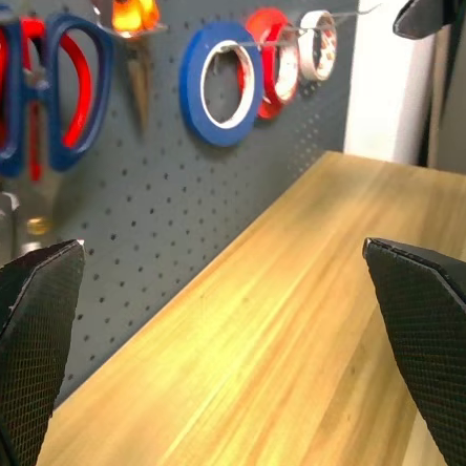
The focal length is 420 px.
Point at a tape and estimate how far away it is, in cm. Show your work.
Location: (215, 36)
Edge pixels: (221, 22), (221, 146)
Size in pixels = 146 - 22 = 124 px
Physical size ≈ 11.1 cm
Depth = focal length · physical size / size in pixels = 420 · 11.1 / 124 = 37.6 cm
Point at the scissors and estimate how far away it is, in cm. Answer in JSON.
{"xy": [15, 193], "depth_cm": 22.3}
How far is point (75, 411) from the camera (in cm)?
31.3
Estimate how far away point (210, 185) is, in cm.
43.3
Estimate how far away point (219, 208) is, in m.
0.462
